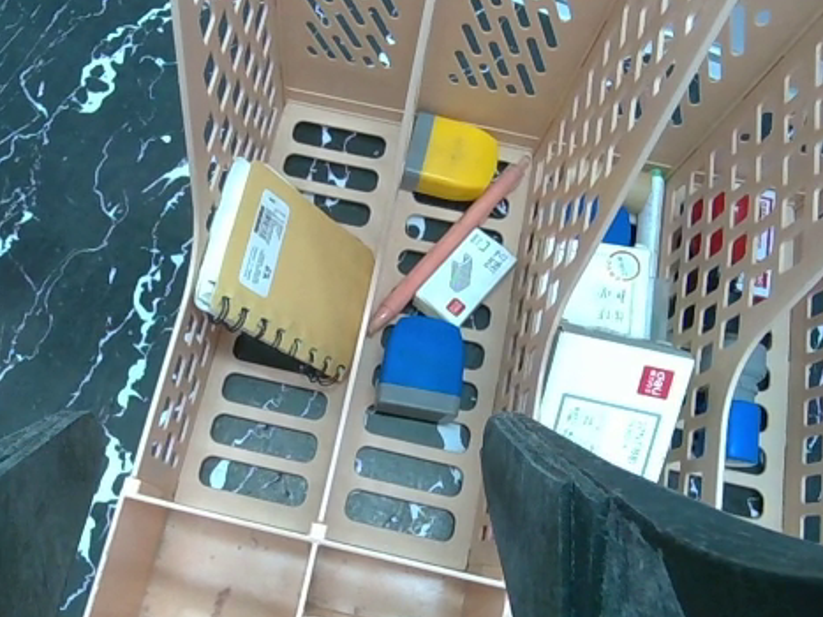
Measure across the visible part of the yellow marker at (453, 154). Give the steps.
True span ~ 4.6 cm
Endpoints: (442, 199), (462, 122)
Span in pixels = sqrt((462 - 442)**2 + (199 - 122)**2) = 80 px
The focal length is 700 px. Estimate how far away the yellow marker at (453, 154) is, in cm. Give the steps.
Depth = focal length * true span / span in pixels = 700 * 4.6 / 80 = 40.2 cm
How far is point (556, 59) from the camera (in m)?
0.35
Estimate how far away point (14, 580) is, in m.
0.11
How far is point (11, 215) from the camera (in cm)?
41.8
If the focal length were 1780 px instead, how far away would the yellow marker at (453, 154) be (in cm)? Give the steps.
Depth = focal length * true span / span in pixels = 1780 * 4.6 / 80 = 102.3 cm
